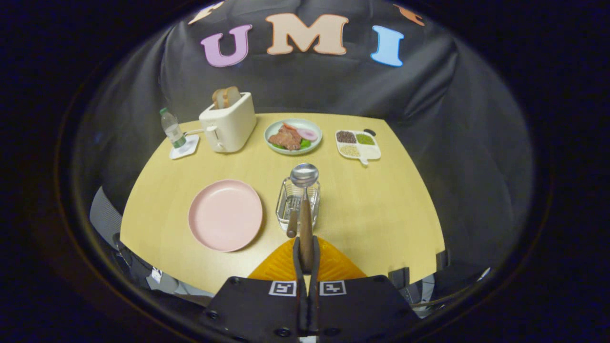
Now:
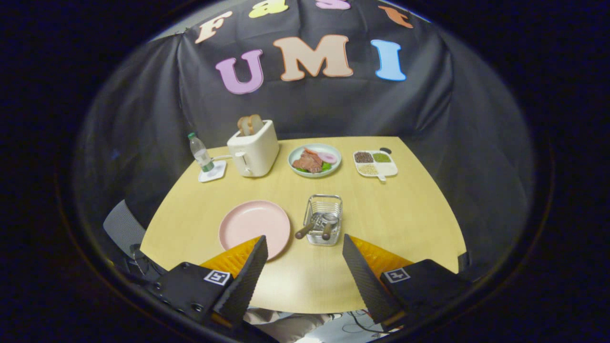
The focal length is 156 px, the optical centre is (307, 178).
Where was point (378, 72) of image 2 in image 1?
[374, 55]
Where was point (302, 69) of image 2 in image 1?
[292, 44]
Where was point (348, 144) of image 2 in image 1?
[331, 121]
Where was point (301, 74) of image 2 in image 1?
[289, 48]
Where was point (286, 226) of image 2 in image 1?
[258, 209]
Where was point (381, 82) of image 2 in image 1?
[375, 64]
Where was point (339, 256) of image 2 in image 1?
hidden
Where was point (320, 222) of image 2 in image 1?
[295, 206]
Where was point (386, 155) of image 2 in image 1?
[370, 137]
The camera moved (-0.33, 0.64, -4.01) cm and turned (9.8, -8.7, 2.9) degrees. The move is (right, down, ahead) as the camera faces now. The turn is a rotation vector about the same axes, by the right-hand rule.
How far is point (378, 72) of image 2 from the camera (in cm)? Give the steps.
In image 1: (374, 55)
Lens distortion: too large to triangulate
Depth by eye ~ 51.0 cm
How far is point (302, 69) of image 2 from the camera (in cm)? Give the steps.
In image 1: (292, 44)
Lens distortion: too large to triangulate
Depth by eye ~ 55.3 cm
